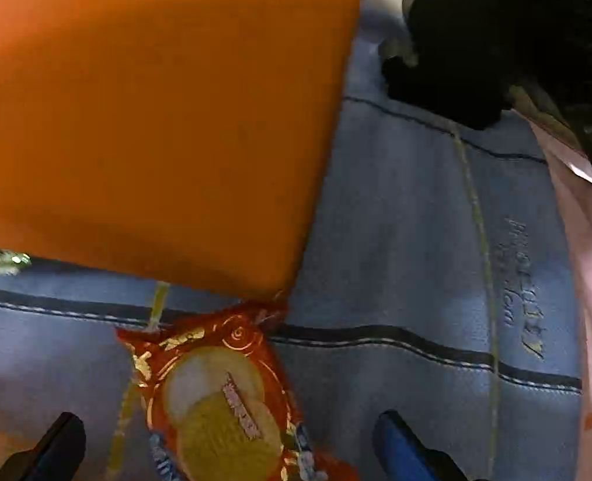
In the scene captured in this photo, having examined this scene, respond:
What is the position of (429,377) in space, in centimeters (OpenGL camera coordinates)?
(6.5, -6.0, -15.2)

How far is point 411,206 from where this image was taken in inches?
8.08

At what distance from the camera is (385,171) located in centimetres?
21.6

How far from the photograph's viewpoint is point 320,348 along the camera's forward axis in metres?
0.151

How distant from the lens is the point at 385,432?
0.107 metres

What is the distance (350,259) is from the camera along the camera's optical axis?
0.178m

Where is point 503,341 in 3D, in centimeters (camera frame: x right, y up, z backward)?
(11.7, -4.8, -16.9)

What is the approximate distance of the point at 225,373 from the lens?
0.367 ft

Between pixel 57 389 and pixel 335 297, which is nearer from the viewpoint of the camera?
pixel 57 389

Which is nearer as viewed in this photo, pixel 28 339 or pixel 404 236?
pixel 28 339

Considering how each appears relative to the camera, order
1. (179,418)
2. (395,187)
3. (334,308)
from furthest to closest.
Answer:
(395,187) > (334,308) > (179,418)

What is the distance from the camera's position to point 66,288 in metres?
0.142

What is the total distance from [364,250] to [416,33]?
0.171 m

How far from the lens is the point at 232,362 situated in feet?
0.374

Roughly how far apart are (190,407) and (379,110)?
0.225 meters

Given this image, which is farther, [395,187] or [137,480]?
[395,187]

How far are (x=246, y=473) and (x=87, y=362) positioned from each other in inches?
3.33

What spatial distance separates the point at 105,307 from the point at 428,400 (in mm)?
154

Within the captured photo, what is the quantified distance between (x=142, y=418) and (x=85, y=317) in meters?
0.053

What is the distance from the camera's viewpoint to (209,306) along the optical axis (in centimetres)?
14.7

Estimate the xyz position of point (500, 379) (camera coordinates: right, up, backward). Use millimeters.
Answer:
(112, -65, -157)

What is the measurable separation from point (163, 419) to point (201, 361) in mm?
24

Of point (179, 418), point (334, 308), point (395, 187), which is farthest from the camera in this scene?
point (395, 187)
